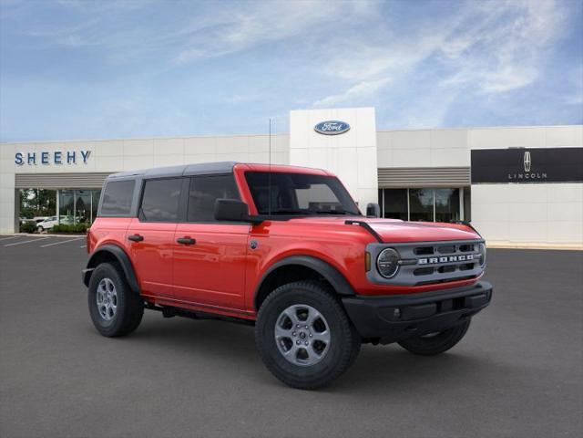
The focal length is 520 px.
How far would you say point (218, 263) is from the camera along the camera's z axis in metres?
5.09

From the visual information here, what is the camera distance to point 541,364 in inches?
205

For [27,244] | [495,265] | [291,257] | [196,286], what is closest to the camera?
[291,257]

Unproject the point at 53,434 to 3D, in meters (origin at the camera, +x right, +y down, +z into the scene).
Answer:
(-1.56, 1.41, 3.42)

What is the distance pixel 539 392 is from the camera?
14.3ft

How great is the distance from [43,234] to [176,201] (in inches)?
1227

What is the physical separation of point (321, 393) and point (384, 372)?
2.91 ft

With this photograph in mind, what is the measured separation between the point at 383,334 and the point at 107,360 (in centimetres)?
286

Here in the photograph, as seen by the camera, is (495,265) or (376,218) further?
(495,265)

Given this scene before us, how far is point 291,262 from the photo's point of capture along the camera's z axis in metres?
4.46

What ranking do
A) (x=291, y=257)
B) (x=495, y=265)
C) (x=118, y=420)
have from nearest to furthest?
(x=118, y=420)
(x=291, y=257)
(x=495, y=265)

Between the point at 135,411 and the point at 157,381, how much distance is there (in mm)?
741

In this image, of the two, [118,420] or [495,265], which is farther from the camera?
[495,265]

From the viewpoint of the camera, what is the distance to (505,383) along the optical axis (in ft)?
15.0

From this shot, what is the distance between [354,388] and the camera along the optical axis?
4414 millimetres

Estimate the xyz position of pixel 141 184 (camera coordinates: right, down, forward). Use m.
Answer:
(-1.81, -0.41, 6.32)

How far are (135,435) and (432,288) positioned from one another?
8.34 feet

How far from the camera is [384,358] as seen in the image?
544cm

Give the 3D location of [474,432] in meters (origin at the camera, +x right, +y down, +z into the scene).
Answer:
(1.22, 1.42, 3.50)

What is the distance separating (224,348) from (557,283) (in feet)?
28.9

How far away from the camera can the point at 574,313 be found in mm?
8008

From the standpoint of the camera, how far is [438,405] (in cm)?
400

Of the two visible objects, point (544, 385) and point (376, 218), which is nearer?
point (544, 385)
